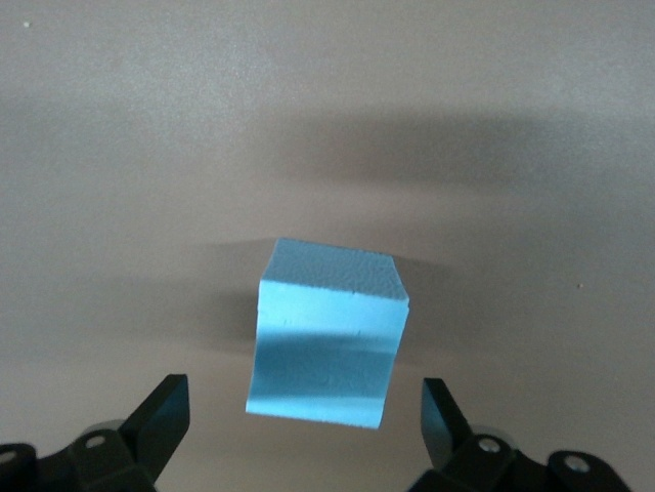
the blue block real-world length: 78 millimetres
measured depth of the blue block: 148 millimetres
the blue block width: 54 millimetres
